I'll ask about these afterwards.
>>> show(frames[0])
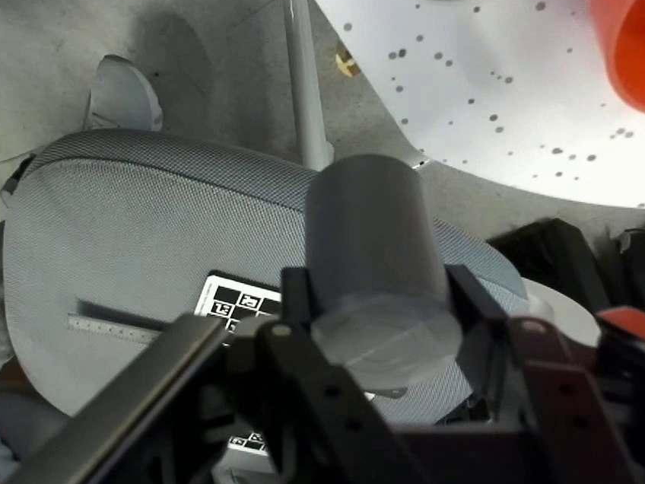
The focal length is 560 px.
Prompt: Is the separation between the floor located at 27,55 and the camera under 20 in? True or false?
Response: False.

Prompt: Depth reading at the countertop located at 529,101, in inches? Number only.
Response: 8.7

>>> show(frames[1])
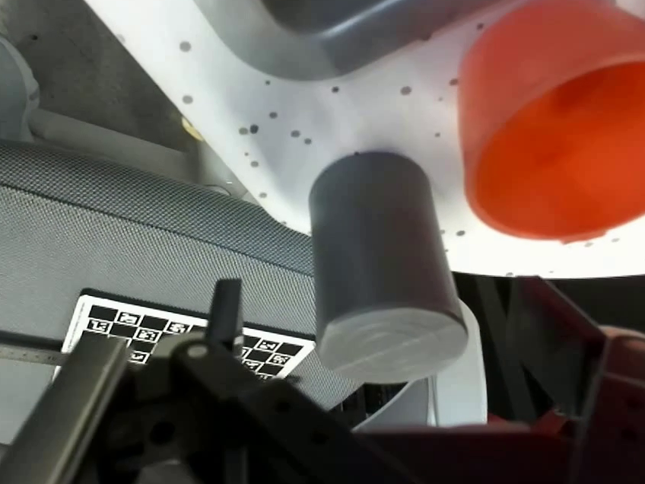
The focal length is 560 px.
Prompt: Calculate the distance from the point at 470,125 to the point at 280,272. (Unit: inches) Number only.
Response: 10.8

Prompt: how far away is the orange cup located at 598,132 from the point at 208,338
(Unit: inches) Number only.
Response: 4.9

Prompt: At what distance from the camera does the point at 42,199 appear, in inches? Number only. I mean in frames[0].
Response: 16.5

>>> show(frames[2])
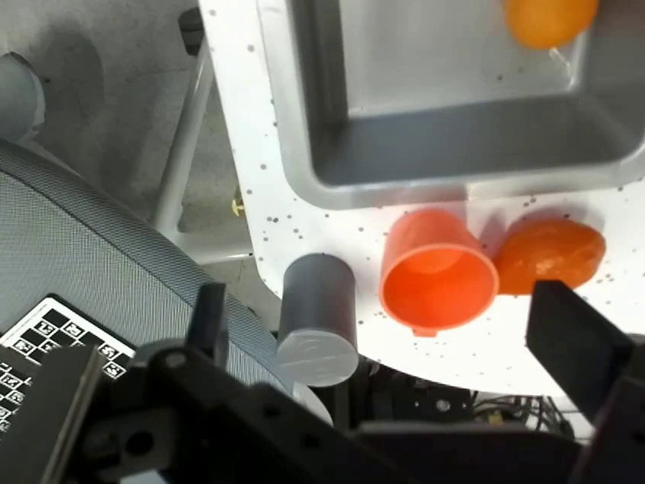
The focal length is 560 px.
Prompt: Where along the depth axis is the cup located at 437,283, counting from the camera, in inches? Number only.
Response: 12.4

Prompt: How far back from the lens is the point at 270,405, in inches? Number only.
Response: 3.6

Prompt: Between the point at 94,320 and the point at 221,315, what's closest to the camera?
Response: point at 221,315

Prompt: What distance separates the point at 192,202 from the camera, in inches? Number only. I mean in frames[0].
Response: 15.7

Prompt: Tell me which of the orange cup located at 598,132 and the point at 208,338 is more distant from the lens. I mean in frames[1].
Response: orange cup located at 598,132

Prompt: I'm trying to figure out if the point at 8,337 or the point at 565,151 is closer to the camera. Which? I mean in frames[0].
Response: point at 565,151

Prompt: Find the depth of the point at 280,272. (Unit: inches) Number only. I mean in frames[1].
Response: 16.0

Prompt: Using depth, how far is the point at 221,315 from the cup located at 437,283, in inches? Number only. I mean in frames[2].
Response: 8.0

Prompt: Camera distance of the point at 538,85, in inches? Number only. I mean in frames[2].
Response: 11.3

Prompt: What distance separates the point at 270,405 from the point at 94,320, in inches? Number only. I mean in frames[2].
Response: 18.2

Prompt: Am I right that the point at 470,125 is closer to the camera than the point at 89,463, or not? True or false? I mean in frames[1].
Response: False.

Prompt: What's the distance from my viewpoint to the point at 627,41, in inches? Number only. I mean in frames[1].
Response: 4.7

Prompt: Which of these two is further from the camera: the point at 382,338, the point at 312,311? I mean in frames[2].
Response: point at 382,338

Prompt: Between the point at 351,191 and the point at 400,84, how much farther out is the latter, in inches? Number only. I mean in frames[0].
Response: 1.7

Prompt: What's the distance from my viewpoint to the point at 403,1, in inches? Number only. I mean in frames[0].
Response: 7.7

